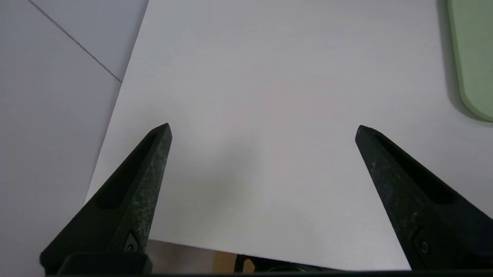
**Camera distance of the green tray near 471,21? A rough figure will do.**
0.30 m

